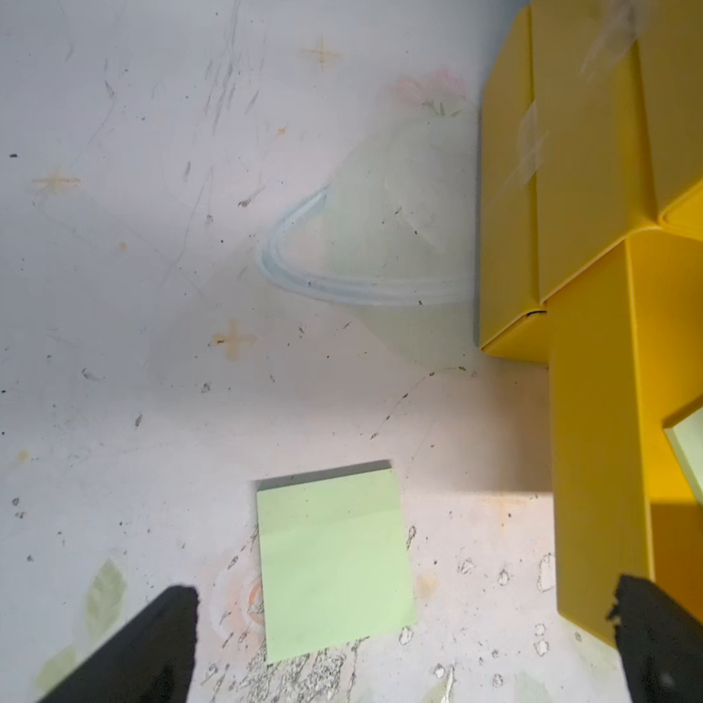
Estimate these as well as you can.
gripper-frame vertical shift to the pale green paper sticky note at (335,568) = down: 12.1cm
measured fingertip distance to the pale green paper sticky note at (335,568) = 16.0cm
